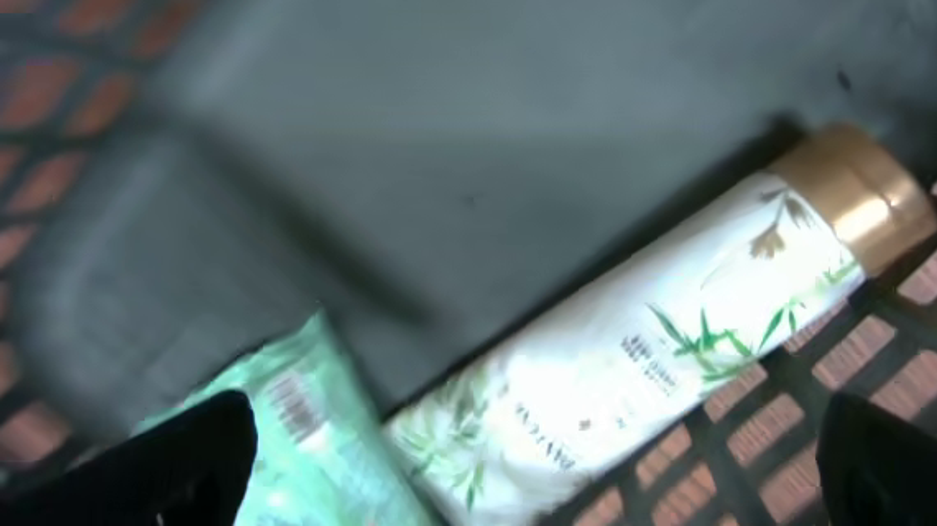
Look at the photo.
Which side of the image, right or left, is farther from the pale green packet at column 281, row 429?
right

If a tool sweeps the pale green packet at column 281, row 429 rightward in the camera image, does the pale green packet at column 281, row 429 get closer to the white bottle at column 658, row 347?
yes

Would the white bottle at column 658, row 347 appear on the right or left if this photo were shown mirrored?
left

